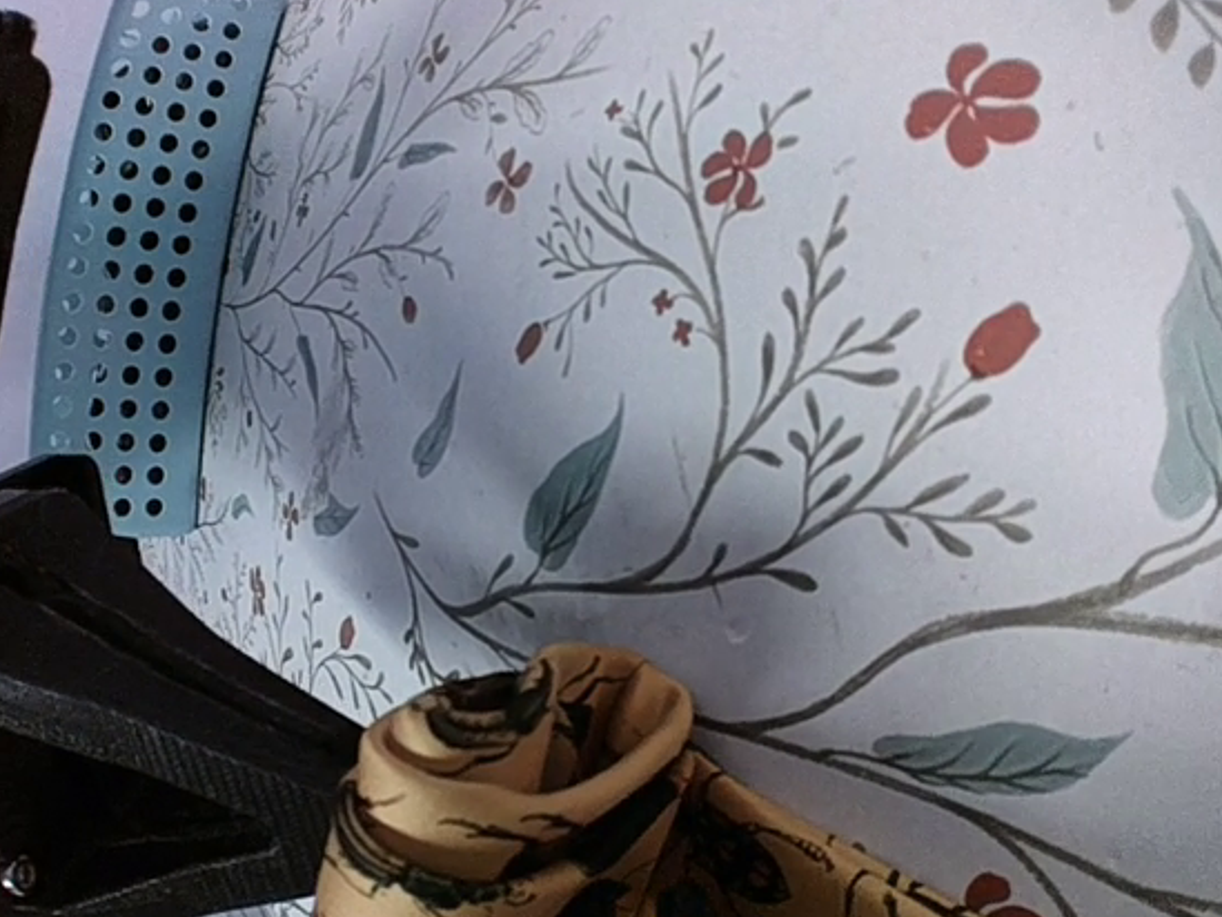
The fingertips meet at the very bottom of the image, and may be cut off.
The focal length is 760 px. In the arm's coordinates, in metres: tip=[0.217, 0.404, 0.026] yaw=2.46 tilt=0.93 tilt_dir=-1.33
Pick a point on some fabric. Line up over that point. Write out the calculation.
Fabric: at (439, 884)
Going straight down, the gripper lands at: (635, 906)
Offset right in the picture ≈ 0.007 m (as if seen from straight overhead; perspective puts the point's pixel left of the landing spot)
Offset up in the picture ≈ 0.016 m
Picture right, in the arm's axes = (cos(yaw), sin(yaw)) = (cos(2.46), sin(2.46)) = (-0.777, 0.630)
Picture up, in the arm's axes = (-sin(yaw), cos(yaw)) = (-0.630, -0.777)
Move = offset right * picture right + offset up * picture up = 0.007 * (-0.777, 0.630) + 0.016 * (-0.630, -0.777) = (-0.016, -0.008) m
Target = tip + move = (0.217, 0.404) + (-0.016, -0.008) = (0.201, 0.396) m
Length of the move = sqrt((-0.016)^2 + (-0.008)^2) = 0.018 m
Already lined up (within 0.02 m)? 0.018 < 0.02, so yes
